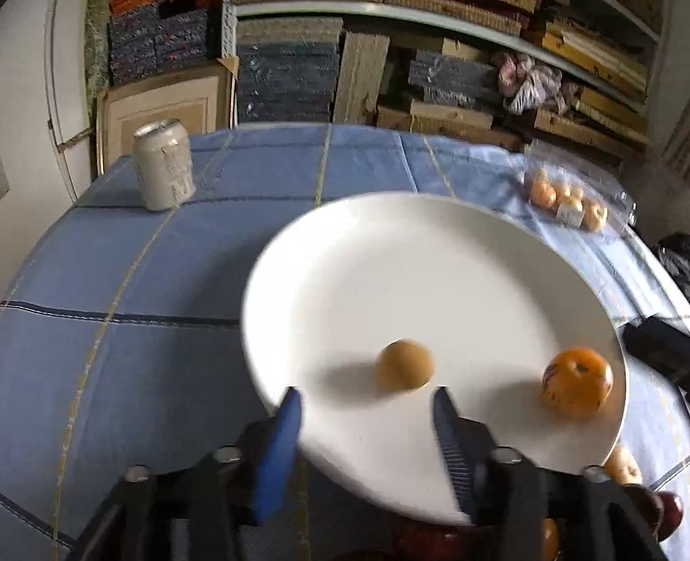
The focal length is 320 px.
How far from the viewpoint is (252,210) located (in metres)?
0.305

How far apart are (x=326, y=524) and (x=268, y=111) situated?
1326 mm

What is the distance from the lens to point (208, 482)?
59mm

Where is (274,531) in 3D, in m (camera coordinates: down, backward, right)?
(0.118, -0.114, -0.037)

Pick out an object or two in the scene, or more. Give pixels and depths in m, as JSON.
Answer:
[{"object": "small brown kiwi", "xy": [406, 371], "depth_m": 0.152}, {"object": "white plate", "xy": [419, 272], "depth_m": 0.241}, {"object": "pale drink can", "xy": [163, 164], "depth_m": 0.269}, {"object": "mottled orange-yellow fruit", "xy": [577, 380], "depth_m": 0.134}]

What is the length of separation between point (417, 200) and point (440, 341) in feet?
0.442

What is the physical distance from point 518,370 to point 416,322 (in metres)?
0.076

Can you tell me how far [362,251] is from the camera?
0.807 ft

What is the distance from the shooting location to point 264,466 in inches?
2.65

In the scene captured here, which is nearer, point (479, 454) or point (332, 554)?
point (479, 454)

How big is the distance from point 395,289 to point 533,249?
0.136 m

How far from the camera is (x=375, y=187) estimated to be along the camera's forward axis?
357 mm

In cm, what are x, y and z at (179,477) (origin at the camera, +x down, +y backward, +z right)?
(4.9, -6.3, -4.5)

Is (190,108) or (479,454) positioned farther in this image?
(190,108)

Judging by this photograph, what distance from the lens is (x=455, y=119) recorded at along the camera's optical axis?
1115 millimetres

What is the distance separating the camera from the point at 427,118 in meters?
1.121

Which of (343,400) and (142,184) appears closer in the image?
(343,400)

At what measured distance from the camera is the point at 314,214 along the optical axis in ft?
0.774
